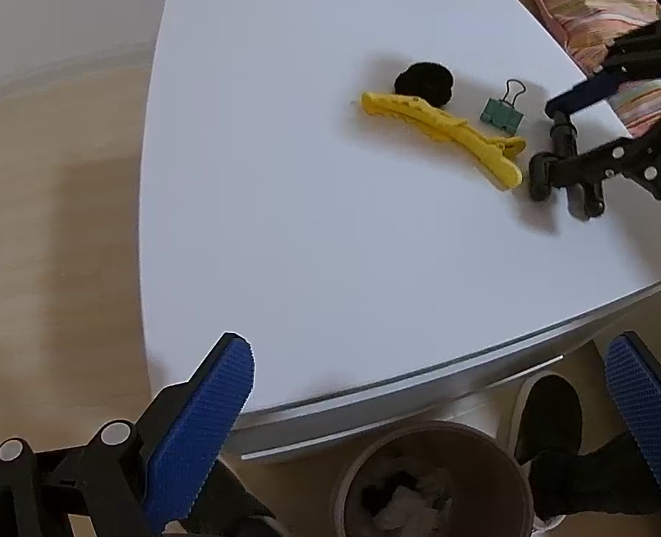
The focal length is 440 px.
Give me the range from the camera to the spot at (x=601, y=189). Report lengths in cm. Round it. 22cm
From where this photo was taken, how far away is the spot at (x=507, y=409) (cm)? Round it. 65cm
camera to the spot at (x=260, y=74) distance pls
Report lengths in cm. Round it. 26cm
Relative to the camera, is the spot at (x=585, y=32) farther off than the spot at (x=242, y=277)? Yes
